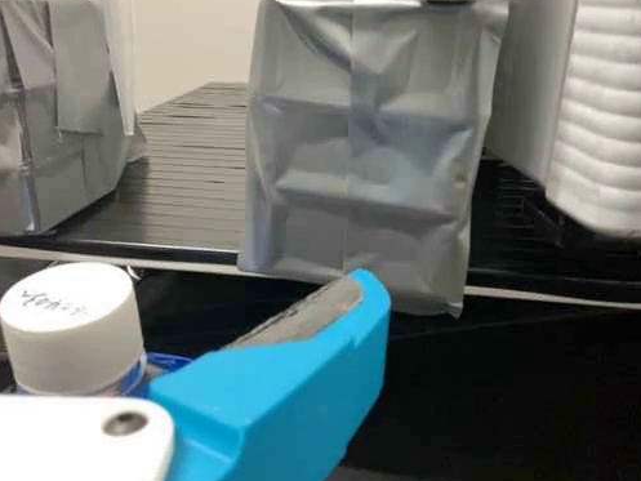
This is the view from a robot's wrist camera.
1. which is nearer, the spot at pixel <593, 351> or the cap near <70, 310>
The cap near <70, 310>.
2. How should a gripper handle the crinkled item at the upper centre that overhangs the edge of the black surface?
Grip it gently but securely, avoiding tearing it
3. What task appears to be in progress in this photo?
Possibly picking up or placing a silver-grey pouch
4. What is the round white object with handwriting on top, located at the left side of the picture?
A white cap
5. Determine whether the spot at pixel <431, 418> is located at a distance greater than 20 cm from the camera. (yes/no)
Yes.
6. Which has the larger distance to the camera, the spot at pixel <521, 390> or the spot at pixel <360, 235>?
The spot at pixel <521, 390>.
